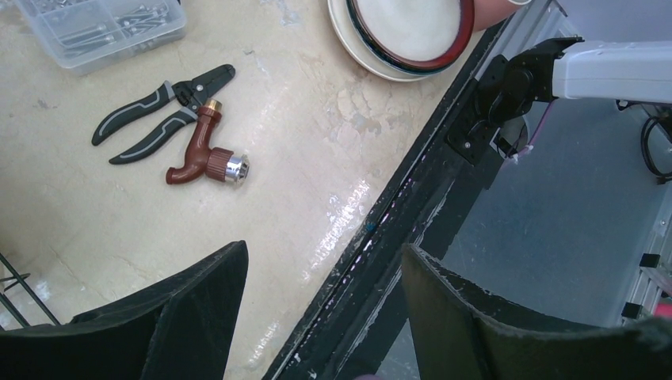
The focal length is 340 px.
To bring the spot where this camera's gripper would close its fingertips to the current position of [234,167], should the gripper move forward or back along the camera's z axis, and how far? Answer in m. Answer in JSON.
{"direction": "forward", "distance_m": 0.235}

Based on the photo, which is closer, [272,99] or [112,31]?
[112,31]

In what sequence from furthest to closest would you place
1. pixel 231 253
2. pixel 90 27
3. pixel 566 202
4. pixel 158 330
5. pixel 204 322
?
pixel 566 202 → pixel 90 27 → pixel 231 253 → pixel 204 322 → pixel 158 330

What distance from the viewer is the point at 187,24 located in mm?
414

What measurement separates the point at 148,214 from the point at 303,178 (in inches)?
7.29

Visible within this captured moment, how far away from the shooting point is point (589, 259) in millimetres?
623

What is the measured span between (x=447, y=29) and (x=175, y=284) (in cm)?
51.9

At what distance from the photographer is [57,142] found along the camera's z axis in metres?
0.357

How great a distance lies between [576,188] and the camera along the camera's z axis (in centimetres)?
62.7

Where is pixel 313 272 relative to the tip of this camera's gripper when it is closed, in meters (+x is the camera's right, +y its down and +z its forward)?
(-0.028, 0.081, 0.296)

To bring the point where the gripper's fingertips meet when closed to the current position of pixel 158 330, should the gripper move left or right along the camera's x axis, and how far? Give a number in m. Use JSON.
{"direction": "left", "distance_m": 0.033}

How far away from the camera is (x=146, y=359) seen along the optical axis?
0.070 meters

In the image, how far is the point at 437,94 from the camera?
0.540 metres

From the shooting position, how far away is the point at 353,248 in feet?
1.530

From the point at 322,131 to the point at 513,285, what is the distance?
1.302 feet

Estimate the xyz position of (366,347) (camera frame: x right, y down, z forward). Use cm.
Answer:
(3.5, 20.9, 45.5)

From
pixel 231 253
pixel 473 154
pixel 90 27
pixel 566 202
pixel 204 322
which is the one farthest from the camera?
pixel 566 202

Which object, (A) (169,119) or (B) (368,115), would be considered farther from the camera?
(B) (368,115)

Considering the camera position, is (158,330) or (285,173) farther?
(285,173)

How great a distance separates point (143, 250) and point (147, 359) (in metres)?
0.356

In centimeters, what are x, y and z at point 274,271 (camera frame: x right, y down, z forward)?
(-8.3, 10.0, 42.8)

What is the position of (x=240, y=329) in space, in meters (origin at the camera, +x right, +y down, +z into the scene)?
(-0.120, 0.165, 0.407)

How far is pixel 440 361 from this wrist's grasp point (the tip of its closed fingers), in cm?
7.0

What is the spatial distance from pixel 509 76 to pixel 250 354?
0.488 m

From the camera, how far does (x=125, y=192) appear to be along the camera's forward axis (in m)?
0.376

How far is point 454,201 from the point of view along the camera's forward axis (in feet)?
1.724

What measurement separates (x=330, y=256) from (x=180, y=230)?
188mm
